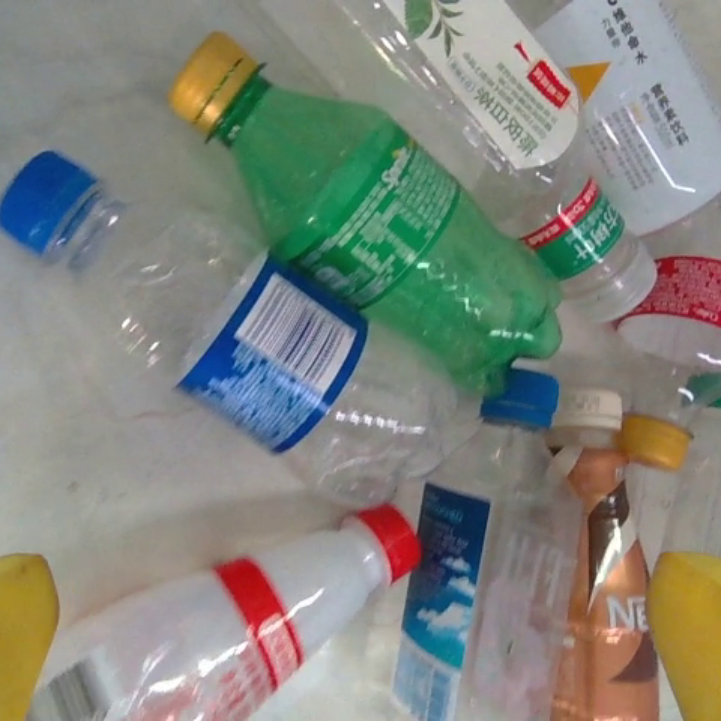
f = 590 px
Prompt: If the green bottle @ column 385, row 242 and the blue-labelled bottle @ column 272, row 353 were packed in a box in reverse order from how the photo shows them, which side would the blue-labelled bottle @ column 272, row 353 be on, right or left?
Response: Right

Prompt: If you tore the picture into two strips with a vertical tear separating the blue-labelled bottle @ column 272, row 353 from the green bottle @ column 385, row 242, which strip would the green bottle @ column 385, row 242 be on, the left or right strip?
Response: Right

